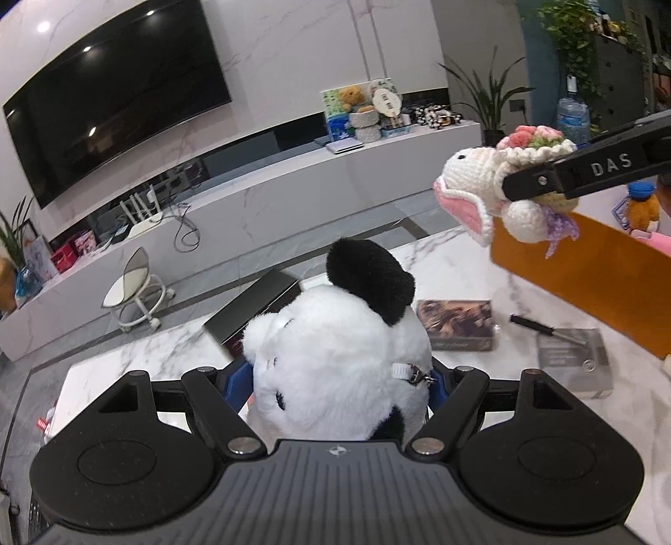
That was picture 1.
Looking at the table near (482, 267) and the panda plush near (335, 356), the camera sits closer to the panda plush.
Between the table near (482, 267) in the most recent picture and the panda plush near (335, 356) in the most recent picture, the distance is 37.8 centimetres.
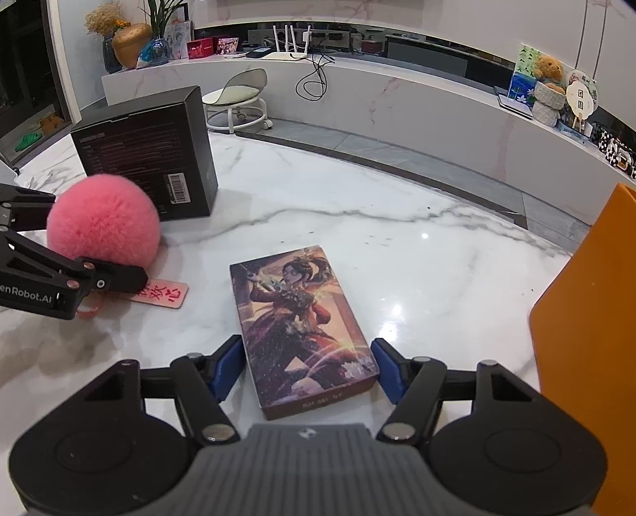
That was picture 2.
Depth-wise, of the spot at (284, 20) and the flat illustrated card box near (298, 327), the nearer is the flat illustrated card box near (298, 327).
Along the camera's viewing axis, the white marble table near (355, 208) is 25.3 centimetres out.
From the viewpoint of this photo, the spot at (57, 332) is 15.8 centimetres away.
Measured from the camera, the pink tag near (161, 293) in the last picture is 18.6 centimetres away.
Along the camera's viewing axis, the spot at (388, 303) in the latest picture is 18.8 centimetres out.
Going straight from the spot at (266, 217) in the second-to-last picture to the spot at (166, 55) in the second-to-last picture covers 93.9 centimetres.
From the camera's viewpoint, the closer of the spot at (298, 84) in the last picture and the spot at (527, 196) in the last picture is the spot at (527, 196) in the last picture.
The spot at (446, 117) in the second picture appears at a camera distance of 104.4 centimetres.
